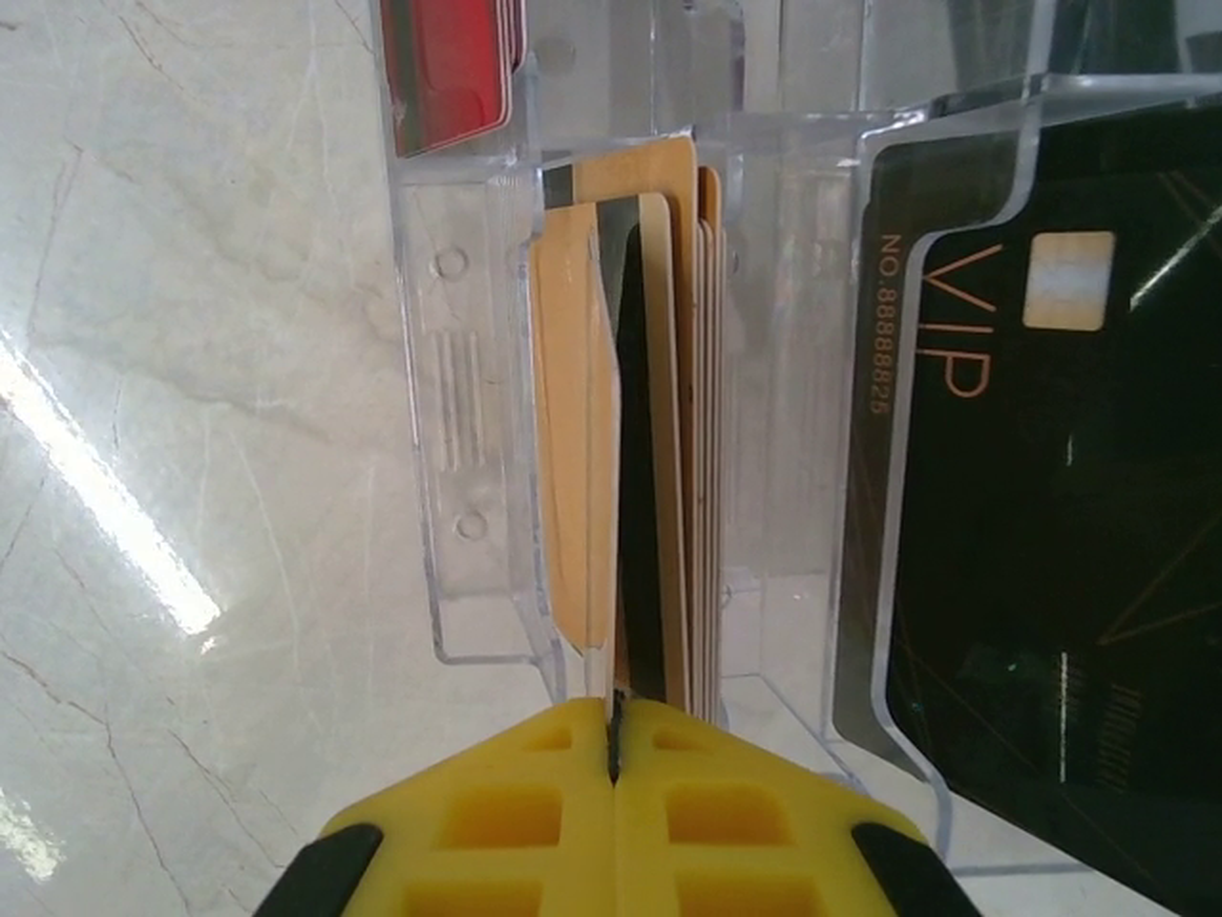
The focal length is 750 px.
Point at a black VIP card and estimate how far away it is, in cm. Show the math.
Position in the image: (1054, 669)
Edges: (1053, 128), (1053, 843)
Size in the image = 843 − 128 = 715 px
True size ≈ 8.9 cm
Depth = focal length × true size / size in the image = 750 × 8.9 / 715 = 9.3 cm
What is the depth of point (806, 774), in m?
0.071
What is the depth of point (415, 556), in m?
0.183
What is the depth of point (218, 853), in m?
0.201
